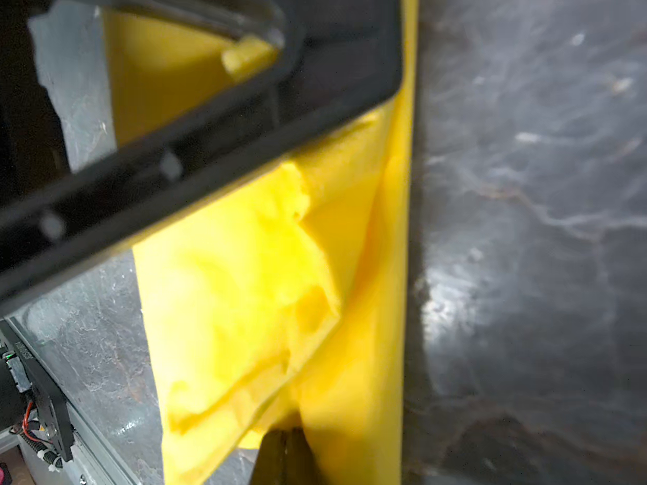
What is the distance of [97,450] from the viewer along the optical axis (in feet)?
0.789

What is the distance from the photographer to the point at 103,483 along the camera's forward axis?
0.822 feet

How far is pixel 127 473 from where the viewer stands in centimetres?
20.6

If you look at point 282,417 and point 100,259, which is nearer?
point 100,259

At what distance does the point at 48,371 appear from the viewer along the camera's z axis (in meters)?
0.285

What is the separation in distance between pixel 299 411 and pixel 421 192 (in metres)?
0.054

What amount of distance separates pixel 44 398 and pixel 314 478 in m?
0.325

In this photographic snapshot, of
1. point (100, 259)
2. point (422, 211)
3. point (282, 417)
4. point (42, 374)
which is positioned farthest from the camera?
point (42, 374)

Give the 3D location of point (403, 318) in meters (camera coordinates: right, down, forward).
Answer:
(0.014, 0.013, 0.067)

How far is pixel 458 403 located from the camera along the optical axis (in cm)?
6.7

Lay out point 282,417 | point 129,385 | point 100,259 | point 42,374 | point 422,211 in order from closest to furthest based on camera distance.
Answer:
point 100,259 < point 422,211 < point 282,417 < point 129,385 < point 42,374

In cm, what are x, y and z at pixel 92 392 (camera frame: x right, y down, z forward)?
(-15.1, 9.2, 21.1)

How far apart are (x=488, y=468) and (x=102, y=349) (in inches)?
7.49

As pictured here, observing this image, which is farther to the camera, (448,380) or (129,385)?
(129,385)

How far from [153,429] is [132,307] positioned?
0.062 m

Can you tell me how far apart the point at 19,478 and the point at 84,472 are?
0.462m

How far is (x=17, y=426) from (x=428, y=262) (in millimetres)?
426

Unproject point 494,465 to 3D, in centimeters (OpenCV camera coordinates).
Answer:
(3.0, 3.8, 6.6)

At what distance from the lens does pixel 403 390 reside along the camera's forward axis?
0.073 m

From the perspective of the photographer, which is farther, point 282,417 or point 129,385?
point 129,385

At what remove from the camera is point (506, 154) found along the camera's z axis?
0.179ft

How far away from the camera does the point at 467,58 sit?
0.180 feet

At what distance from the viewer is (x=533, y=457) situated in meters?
0.062
